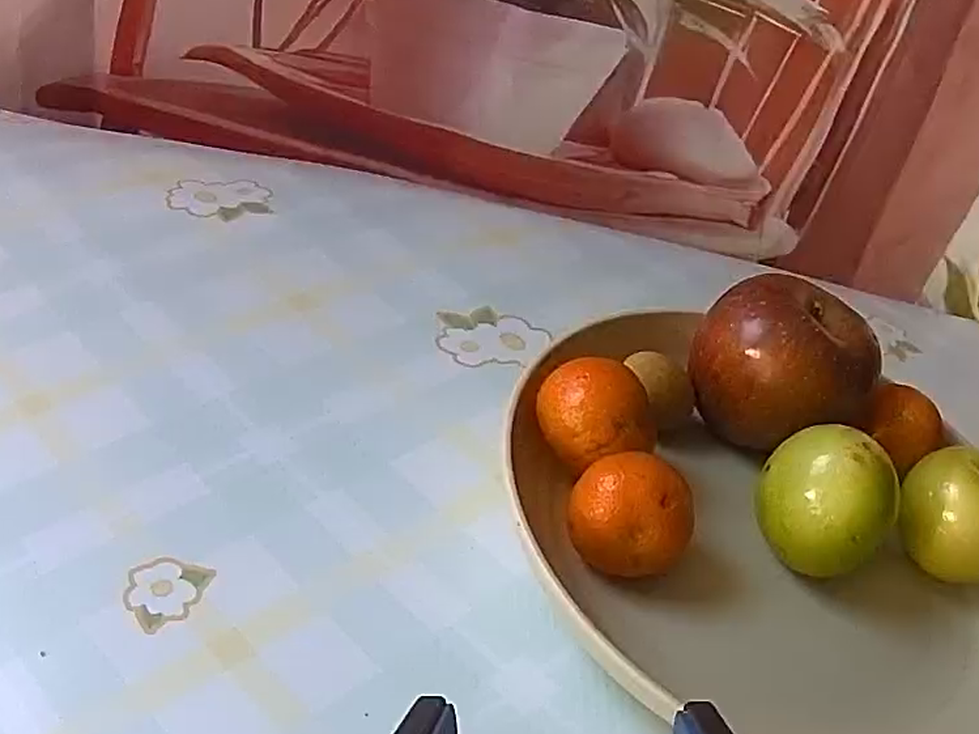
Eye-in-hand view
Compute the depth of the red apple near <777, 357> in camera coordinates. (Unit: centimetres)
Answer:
31 centimetres.
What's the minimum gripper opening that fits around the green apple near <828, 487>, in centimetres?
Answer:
4 centimetres.
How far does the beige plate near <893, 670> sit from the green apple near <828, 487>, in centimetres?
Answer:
6 centimetres.
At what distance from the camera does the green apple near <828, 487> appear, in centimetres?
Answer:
28 centimetres.
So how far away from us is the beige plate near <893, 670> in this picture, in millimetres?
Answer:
288 millimetres.
